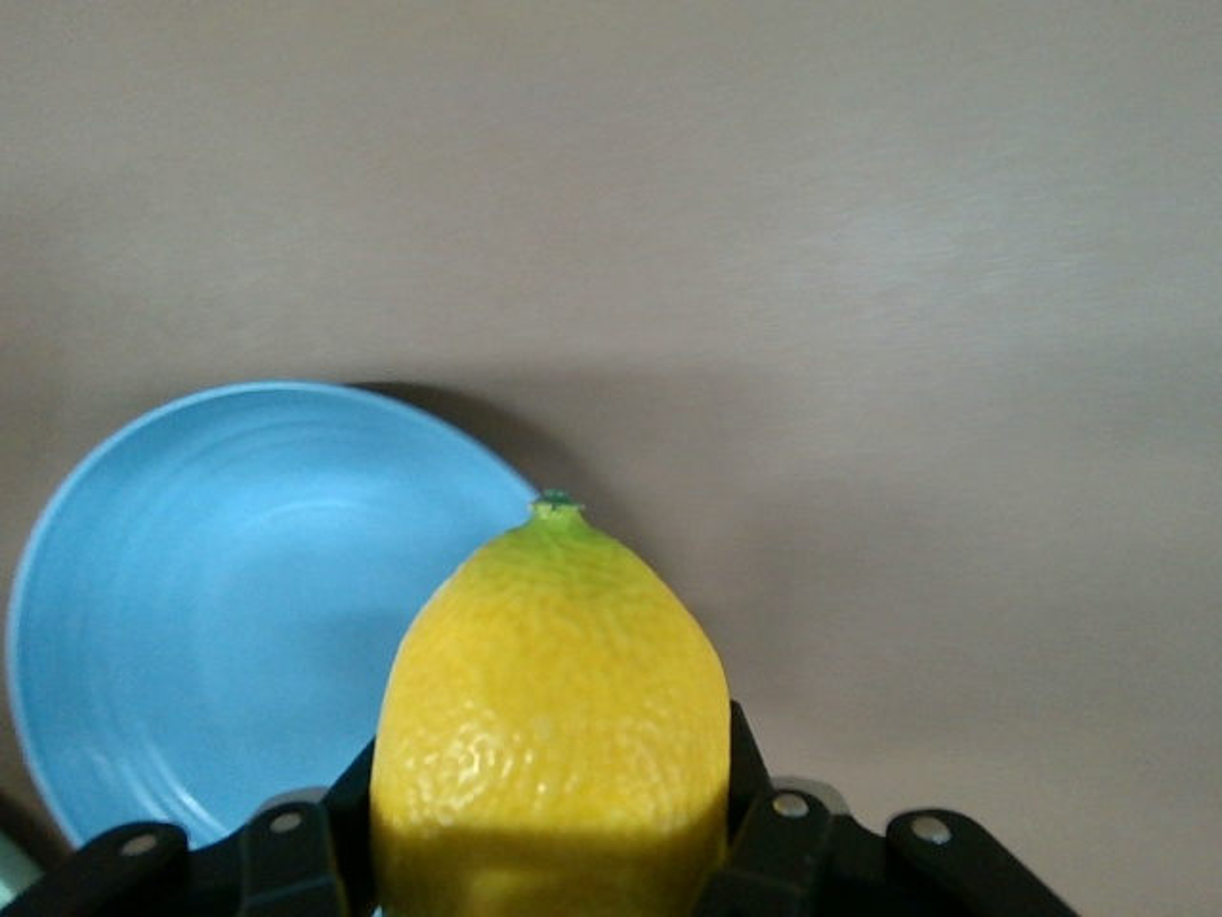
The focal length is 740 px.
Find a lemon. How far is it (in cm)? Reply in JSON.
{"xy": [548, 782], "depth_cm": 10.5}
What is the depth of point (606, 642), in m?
0.117
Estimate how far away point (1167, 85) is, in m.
0.202
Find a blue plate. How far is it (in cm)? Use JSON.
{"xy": [226, 574], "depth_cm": 24.9}
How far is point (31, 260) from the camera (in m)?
0.247
